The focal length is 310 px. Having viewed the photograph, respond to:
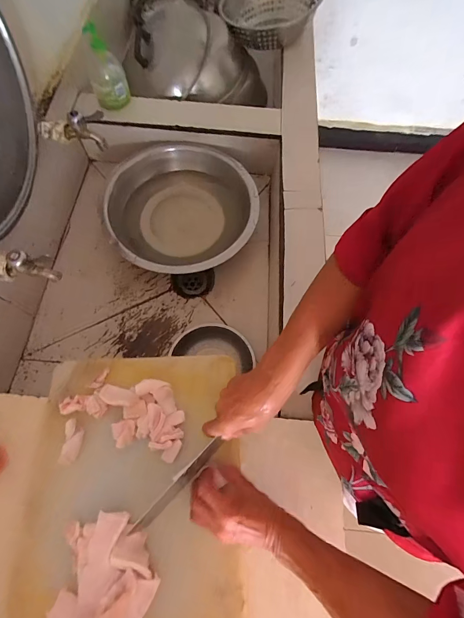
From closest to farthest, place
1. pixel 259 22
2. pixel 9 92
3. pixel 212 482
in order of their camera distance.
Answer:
pixel 212 482 → pixel 9 92 → pixel 259 22

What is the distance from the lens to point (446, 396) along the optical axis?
17.5cm

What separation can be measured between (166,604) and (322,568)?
0.221 meters

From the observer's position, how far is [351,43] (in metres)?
1.377

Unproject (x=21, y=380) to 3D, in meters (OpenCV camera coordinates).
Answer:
(-0.452, 0.155, 0.661)

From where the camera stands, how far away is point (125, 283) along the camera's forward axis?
774mm

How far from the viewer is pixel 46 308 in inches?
28.87

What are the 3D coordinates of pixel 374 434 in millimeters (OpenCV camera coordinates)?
(106, 94, 228)

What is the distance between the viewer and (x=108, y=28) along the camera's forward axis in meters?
1.122

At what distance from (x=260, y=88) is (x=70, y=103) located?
55.3 centimetres

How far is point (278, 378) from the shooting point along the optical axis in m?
0.372

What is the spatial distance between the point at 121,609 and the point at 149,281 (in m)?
0.600

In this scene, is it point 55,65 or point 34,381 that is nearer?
point 34,381

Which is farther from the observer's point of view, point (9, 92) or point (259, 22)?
point (259, 22)

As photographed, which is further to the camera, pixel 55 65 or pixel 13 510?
pixel 55 65

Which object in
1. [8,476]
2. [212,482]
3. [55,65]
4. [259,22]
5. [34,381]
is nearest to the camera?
[212,482]

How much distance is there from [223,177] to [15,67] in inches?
18.67

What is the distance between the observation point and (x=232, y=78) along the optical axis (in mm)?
1002

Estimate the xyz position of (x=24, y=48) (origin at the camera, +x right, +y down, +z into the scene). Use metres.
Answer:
(-0.483, -0.608, 0.715)

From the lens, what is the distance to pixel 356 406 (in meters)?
0.255

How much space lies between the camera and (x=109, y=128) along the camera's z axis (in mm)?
813

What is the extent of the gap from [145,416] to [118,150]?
766mm

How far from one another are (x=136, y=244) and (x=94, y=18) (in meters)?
0.967
